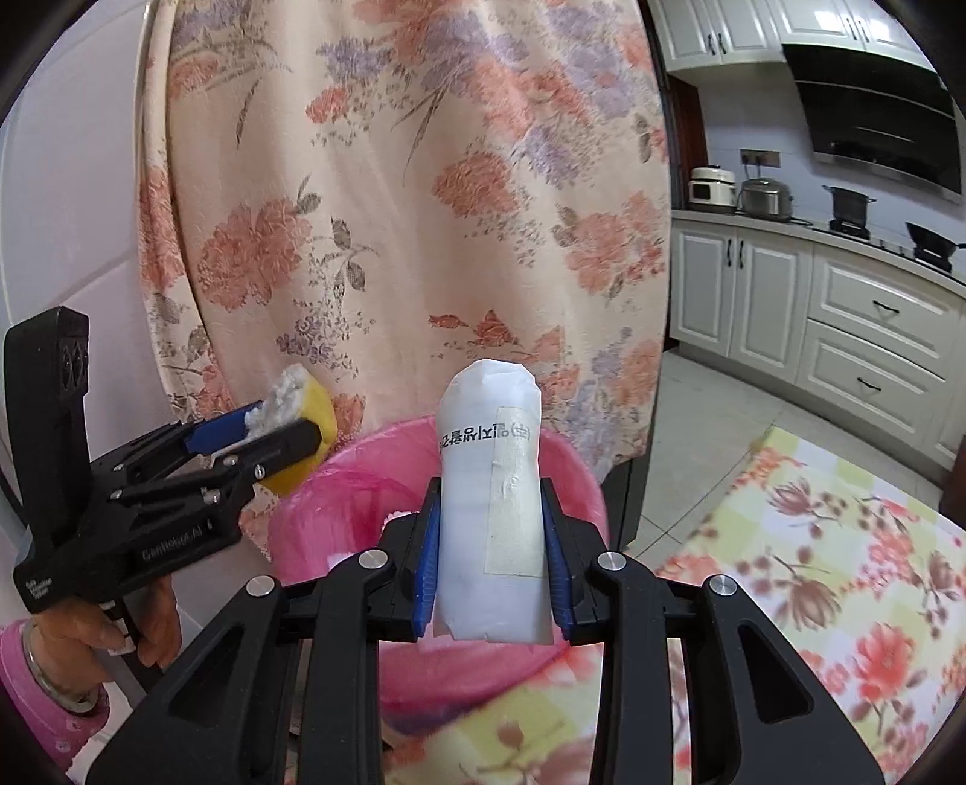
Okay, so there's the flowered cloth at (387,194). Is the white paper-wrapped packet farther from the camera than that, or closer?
Closer

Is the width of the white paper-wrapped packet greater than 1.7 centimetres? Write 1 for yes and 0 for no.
1

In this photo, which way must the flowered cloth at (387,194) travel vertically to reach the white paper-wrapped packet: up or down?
Down

